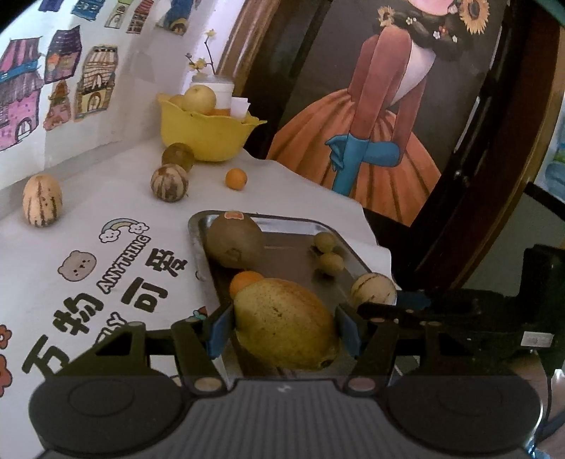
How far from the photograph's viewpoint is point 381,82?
661 millimetres

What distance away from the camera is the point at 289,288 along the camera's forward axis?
0.469 feet

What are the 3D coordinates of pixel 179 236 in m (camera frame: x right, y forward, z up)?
(-0.112, 0.265, 0.009)

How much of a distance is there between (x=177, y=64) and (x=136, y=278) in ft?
1.511

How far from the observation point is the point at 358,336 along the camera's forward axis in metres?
0.104

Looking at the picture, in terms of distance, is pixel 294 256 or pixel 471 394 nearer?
pixel 471 394

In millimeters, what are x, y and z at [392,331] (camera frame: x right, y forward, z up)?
(41, 89, -33)

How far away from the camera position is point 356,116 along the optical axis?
0.729 metres

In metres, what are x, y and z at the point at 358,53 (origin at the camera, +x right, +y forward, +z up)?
(0.227, 0.617, 0.582)

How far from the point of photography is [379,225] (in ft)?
3.069

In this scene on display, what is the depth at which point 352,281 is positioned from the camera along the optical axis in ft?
1.009

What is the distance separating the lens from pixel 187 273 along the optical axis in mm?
226

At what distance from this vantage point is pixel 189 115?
1.188ft

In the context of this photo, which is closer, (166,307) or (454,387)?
(454,387)

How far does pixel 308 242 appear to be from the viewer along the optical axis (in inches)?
13.63

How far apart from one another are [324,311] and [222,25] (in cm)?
62.5

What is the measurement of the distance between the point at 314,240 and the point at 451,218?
812 millimetres

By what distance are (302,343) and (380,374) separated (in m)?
0.065

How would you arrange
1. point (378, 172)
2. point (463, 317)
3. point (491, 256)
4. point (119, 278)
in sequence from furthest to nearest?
point (378, 172) → point (491, 256) → point (119, 278) → point (463, 317)

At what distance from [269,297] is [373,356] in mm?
73

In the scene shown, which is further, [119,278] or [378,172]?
[378,172]

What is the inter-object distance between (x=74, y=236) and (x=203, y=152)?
0.931 ft

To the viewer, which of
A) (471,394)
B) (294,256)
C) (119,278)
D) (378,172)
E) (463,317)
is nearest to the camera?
(471,394)
